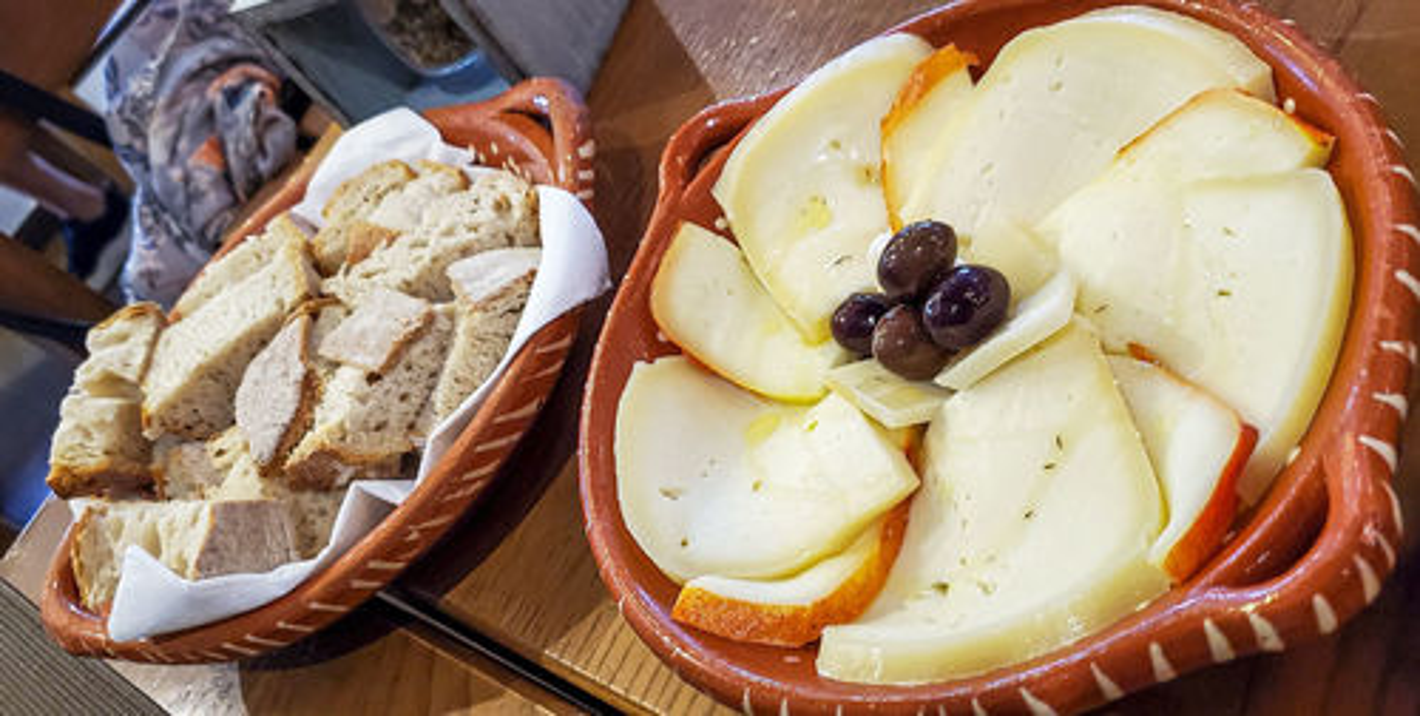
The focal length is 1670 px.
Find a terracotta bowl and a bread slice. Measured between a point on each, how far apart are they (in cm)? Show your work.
Terracotta bowl: at (461, 473), depth ≈ 53.2 cm
Bread slice: at (177, 541), depth ≈ 56.0 cm
Gap in the image plane ≈ 10.3 cm
Depth gap = 56.0 - 53.2 = 2.8 cm
Straight-line distance = sqrt(gap in the image plane^2 + depth gap^2) = sqrt(10.3^2 + 2.8^2) = 10.7 cm
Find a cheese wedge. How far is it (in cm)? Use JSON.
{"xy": [1219, 262], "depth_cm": 42.3}
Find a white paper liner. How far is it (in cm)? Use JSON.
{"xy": [370, 501], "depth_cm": 54.7}
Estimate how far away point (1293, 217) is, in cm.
41.6
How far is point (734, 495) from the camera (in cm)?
47.5
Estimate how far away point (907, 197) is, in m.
0.50
